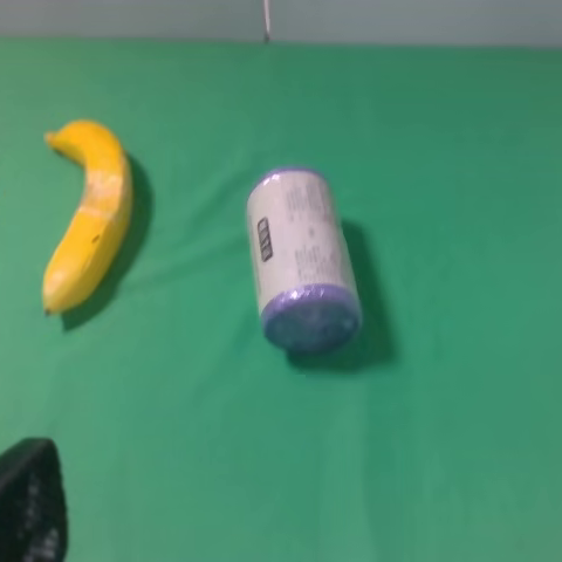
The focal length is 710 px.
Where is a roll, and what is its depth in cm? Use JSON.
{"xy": [307, 293], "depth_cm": 41.6}
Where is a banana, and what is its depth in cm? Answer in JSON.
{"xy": [90, 242], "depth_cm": 48.7}
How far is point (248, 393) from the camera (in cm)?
44.2
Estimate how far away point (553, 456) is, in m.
0.412
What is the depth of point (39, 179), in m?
0.578
